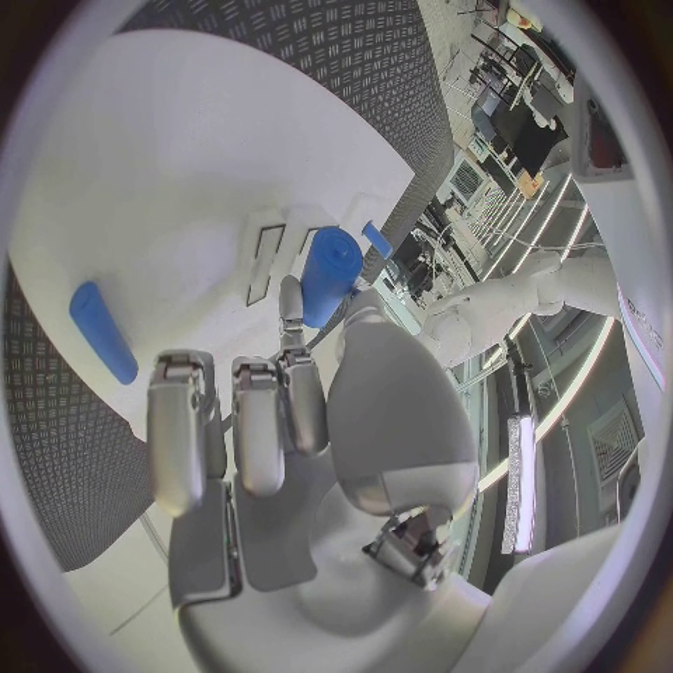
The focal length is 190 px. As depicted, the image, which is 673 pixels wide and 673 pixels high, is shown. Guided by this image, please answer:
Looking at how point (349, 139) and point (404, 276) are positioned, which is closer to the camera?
point (349, 139)

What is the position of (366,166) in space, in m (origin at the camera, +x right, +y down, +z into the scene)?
(0.034, -0.124, 0.144)

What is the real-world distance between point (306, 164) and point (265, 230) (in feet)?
0.143

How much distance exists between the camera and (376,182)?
178mm

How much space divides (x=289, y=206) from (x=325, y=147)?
4.0 centimetres

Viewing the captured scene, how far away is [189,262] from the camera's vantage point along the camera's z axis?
0.263ft

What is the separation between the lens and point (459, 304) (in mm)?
309

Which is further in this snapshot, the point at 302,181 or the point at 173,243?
the point at 302,181

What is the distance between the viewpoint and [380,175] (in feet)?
0.573

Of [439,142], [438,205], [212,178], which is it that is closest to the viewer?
[212,178]

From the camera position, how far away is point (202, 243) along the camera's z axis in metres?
0.080

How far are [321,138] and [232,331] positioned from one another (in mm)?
140

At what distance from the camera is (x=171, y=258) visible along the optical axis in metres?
0.069

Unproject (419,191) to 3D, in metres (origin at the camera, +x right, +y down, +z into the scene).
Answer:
(0.198, -0.253, 0.339)

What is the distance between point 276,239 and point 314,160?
0.048 metres

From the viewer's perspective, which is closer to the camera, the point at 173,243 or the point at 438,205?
the point at 173,243

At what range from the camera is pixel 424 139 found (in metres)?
0.189

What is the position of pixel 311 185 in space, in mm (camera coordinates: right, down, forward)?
(-12, -83, 115)

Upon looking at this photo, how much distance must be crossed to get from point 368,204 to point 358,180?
2.02 inches

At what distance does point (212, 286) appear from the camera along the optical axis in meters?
0.104

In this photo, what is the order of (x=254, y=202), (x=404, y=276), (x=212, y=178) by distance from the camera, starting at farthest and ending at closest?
1. (x=404, y=276)
2. (x=254, y=202)
3. (x=212, y=178)

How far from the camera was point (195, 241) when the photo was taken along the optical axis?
0.076 meters

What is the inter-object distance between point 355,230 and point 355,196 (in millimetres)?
53
